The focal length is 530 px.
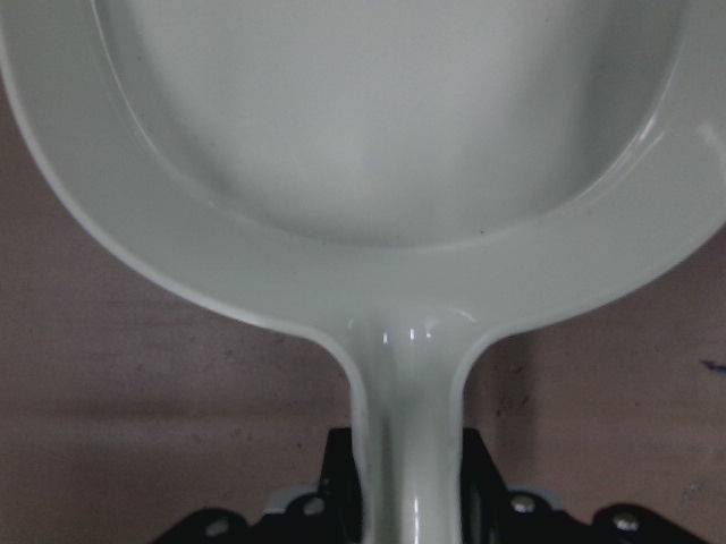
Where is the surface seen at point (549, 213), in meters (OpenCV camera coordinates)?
(0.070, -0.022, 0.200)

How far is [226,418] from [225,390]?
13mm

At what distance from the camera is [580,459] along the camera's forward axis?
236mm

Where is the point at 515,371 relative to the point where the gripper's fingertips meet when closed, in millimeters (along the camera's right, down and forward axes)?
(54, -14, 71)

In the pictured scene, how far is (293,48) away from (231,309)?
0.355 feet

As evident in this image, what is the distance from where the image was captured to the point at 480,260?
0.189 metres

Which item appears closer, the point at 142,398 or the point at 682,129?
the point at 682,129

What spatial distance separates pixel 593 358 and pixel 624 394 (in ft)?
0.072

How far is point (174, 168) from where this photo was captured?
0.199 meters

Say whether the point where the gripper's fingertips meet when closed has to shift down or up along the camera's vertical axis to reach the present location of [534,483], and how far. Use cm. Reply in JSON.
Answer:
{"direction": "down", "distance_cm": 3.8}

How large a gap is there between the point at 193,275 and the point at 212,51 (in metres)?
0.095

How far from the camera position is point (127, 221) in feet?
0.502

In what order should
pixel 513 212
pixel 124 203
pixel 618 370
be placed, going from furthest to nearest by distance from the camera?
1. pixel 618 370
2. pixel 513 212
3. pixel 124 203

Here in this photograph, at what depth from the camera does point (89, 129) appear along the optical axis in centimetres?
16.5

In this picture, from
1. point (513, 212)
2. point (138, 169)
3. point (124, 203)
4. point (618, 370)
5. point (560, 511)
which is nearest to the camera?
point (560, 511)

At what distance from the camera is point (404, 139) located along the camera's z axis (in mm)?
202

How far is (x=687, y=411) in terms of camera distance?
0.233m

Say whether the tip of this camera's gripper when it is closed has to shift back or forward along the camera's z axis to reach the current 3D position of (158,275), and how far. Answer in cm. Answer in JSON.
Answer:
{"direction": "back", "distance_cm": 1.9}

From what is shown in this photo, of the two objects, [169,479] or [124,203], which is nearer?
[124,203]

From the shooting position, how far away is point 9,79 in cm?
13.8

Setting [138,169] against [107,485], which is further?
[107,485]

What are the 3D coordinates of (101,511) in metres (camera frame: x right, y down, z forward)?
(-0.120, 0.110, 0.240)

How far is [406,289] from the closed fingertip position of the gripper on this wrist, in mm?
53

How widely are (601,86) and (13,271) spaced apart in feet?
0.815

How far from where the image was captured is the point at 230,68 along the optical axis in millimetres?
197

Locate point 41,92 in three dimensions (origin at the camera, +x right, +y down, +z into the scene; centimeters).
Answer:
(-9.2, -5.1, 15.0)

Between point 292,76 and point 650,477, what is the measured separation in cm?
23.2
